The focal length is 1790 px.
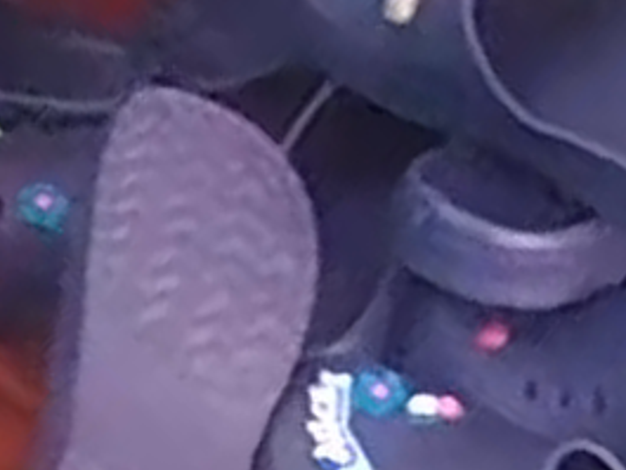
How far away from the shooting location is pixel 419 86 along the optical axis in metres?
0.863

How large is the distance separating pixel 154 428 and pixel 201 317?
6.2 cm

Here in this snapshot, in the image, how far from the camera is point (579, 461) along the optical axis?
0.743m

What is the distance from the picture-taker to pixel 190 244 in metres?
0.816

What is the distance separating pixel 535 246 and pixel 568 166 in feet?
0.141

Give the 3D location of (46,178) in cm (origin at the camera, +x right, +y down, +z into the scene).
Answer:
(-13.6, -2.9, 90.6)

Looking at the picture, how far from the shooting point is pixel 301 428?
0.813m

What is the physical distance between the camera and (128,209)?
81.4cm

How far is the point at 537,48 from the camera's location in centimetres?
80.0

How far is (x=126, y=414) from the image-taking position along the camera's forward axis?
76.4cm

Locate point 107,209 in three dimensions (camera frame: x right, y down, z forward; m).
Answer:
(-0.094, -0.012, 0.813)

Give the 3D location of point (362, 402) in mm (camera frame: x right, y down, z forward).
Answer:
(22, 76, 815)

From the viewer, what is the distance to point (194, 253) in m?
0.816

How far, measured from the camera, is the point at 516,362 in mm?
861
